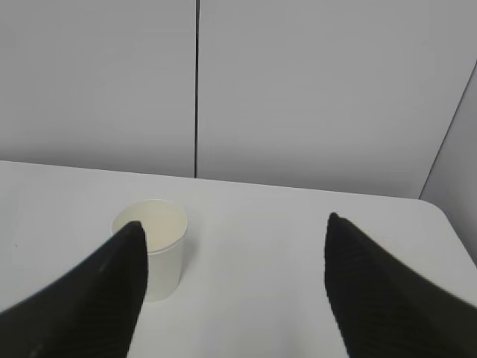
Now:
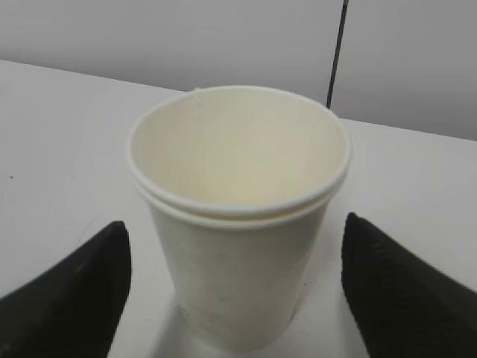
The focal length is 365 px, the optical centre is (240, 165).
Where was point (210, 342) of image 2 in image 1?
[152, 302]
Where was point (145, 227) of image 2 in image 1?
hidden
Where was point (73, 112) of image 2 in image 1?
[41, 196]
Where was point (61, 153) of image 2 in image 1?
[46, 225]
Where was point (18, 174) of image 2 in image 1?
[26, 242]
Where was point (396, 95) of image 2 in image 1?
[236, 162]
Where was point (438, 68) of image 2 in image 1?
[255, 148]
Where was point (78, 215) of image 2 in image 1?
[72, 260]
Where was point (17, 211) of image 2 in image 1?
[37, 263]
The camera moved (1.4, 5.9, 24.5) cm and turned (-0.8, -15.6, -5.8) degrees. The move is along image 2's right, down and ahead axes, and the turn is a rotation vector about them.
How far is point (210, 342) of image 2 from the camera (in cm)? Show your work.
Same point in image 1: (152, 302)
Lens distortion: small
With the camera's turn undone = (152, 302) rotated by (0.8, 15.6, 5.8) degrees = (240, 288)
Shift in y = 288 − 342 = -54 px
Pixels from centre = 288 − 165 = 123 px
Depth = (focal length × move down − pixels from centre × move ahead) / shift = (365 × 5.9 − 123 × 24.5) / (-54) = (2153.5 − 3013.5) / (-54) = -860 / (-54) = 15.9 cm
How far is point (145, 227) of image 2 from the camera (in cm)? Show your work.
Same point in image 1: hidden, so can't triangulate
Depth by eye ≈ 20.6 cm
